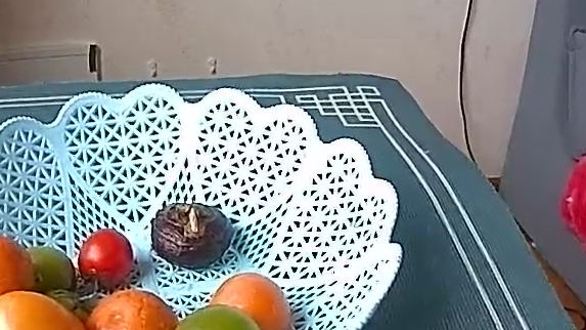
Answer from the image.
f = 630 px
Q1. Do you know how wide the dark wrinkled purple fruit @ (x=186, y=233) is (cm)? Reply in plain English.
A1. Something like 3.8 centimeters.

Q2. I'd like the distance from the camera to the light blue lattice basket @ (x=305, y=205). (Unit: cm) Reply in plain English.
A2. Estimated at 31.9 centimeters.

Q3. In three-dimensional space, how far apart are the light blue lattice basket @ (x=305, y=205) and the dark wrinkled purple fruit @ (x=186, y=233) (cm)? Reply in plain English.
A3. I get 6.3 centimeters.

